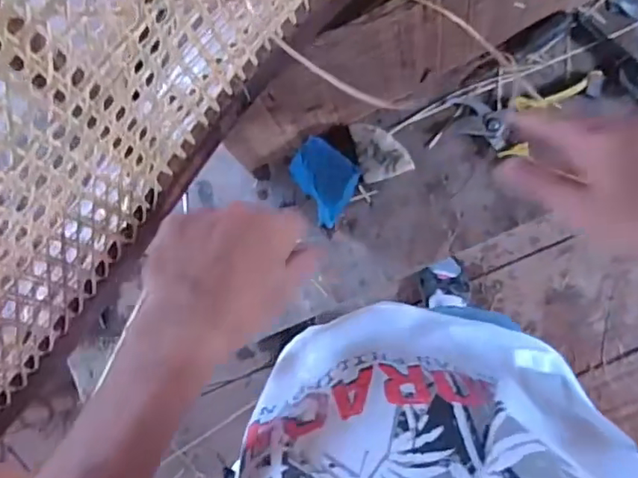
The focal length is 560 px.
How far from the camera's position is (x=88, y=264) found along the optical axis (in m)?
0.439

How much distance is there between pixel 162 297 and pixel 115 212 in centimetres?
13.3

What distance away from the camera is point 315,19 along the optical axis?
50.8cm

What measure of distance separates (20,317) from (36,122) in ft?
0.499

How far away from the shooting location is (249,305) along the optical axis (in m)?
0.344

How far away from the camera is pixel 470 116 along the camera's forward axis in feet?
2.109

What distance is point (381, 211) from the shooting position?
0.655 meters

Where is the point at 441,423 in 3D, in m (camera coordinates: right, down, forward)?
(0.077, 0.115, 0.345)

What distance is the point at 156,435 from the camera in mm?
317

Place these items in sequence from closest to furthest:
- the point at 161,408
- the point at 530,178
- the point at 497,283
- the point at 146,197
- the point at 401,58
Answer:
the point at 161,408 < the point at 530,178 < the point at 146,197 < the point at 401,58 < the point at 497,283

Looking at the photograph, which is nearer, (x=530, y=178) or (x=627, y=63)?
(x=530, y=178)

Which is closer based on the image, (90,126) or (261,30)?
(90,126)

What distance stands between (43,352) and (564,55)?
624mm

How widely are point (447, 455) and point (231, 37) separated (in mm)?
340

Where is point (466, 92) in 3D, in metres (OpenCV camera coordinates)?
(0.173, -0.172, 0.643)

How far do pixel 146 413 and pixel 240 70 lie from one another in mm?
293

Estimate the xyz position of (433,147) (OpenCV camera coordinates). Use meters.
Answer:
(0.135, -0.108, 0.649)

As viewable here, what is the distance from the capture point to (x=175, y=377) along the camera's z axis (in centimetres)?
31.5

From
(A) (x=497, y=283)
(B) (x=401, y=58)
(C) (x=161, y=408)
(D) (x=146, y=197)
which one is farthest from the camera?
(A) (x=497, y=283)

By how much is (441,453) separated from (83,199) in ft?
0.967

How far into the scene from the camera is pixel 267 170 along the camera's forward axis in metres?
0.667

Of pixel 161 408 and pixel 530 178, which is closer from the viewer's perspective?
pixel 161 408

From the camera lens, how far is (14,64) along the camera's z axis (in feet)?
1.008
